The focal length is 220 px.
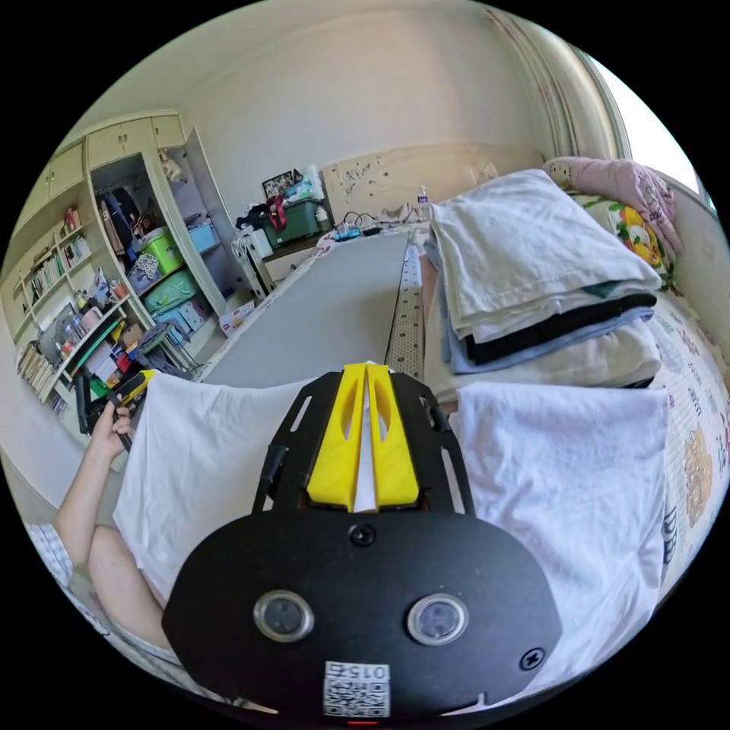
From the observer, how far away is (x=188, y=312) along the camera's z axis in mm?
1884

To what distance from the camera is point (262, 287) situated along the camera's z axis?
200.3 centimetres

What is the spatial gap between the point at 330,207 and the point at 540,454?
7.710 ft

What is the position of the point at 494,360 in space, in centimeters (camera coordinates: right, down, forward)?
(15.4, -1.9, 23.7)

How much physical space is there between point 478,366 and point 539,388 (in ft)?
0.297

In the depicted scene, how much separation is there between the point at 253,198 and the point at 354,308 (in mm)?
2417

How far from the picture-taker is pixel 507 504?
14.9cm

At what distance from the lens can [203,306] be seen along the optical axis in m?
2.058

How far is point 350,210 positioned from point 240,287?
74.71 inches

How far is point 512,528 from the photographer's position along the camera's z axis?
140 mm

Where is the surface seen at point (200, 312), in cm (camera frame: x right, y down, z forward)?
(-197.0, -73.4, 203.2)

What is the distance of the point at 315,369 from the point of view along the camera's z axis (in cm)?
40.2

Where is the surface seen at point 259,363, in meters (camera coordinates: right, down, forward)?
(-0.257, -0.030, 0.476)

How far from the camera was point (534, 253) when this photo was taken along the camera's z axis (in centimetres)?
20.0

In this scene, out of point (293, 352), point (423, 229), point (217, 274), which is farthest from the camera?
point (217, 274)

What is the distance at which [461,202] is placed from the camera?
1.118ft

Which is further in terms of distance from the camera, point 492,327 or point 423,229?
point 423,229

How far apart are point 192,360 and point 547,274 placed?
250.5 cm

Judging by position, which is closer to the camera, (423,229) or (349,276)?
(349,276)

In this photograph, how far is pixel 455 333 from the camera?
267mm

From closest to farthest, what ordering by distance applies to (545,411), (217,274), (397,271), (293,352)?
(545,411), (293,352), (397,271), (217,274)

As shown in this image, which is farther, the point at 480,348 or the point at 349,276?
the point at 349,276

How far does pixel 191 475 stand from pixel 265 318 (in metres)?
0.551
